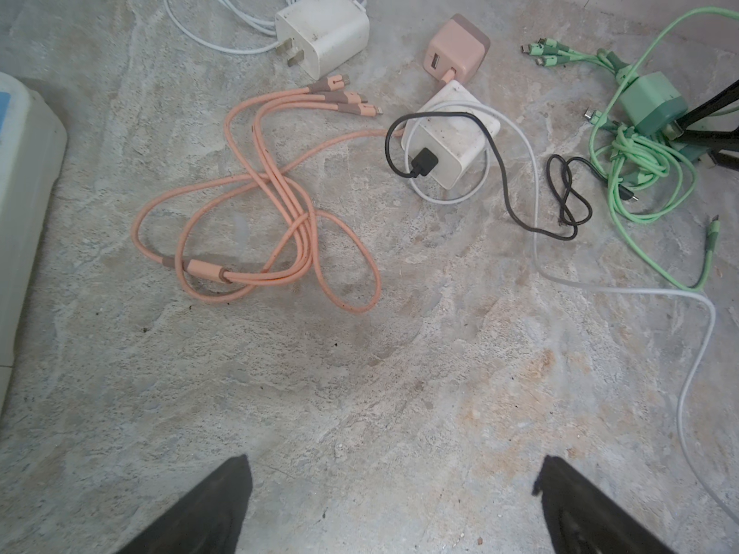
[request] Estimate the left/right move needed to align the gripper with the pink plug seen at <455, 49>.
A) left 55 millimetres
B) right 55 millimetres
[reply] B) right 55 millimetres
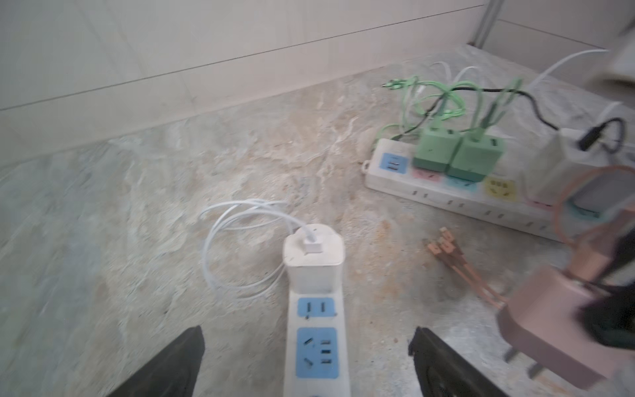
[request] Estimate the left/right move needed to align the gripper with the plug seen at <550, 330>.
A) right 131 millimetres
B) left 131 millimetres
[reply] A) right 131 millimetres
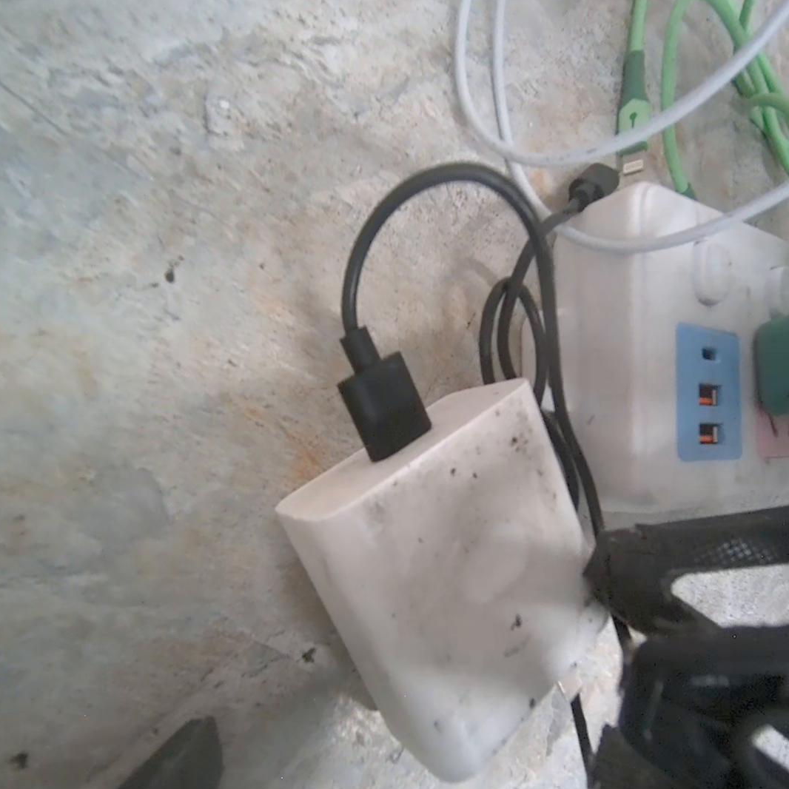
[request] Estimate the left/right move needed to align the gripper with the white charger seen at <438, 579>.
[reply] right 6 millimetres
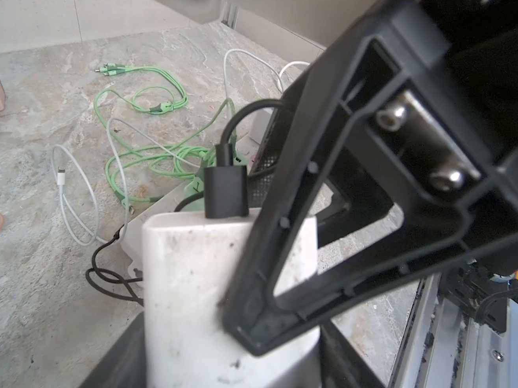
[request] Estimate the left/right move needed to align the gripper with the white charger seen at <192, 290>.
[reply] left 10 millimetres
